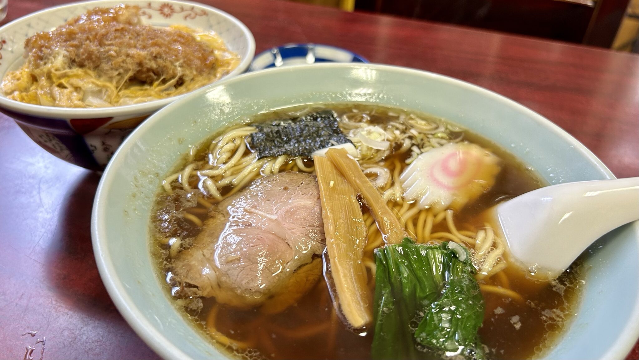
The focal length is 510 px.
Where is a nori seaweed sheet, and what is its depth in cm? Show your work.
Position in the image: (298, 134)
Opposite edges: (250, 142), (339, 128)
Apparent size = √((339 - 250)² + (142 - 128)²) = 90 px
True size ≈ 5.4 cm
Distance from the camera = focal length · true size / apparent size = 510 · 5.4 / 90 = 30.6 cm
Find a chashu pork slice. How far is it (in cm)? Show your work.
Position in the image: (256, 240)
Opposite edges: (198, 287), (318, 189)
Apparent size = √((318 - 198)² + (287 - 189)²) = 155 px
True size ≈ 7.5 cm
Distance from the camera = focal length · true size / apparent size = 510 · 7.5 / 155 = 24.7 cm
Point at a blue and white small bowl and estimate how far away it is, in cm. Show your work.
Position in the image: (302, 56)
Opposite edges: (254, 59), (367, 60)
Apparent size = √((367 - 254)² + (60 - 59)²) = 113 px
True size ≈ 9.6 cm
Distance from the camera = focal length · true size / apparent size = 510 · 9.6 / 113 = 43.3 cm
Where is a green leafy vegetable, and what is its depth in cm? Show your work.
Position in the image: (425, 303)
Opposite edges: (404, 240), (445, 354)
Apparent size = √((445 - 404)² + (354 - 240)²) = 121 px
True size ≈ 5.3 cm
Distance from the camera = focal length · true size / apparent size = 510 · 5.3 / 121 = 22.3 cm
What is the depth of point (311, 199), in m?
0.27
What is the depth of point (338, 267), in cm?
23.0
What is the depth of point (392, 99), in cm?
32.0
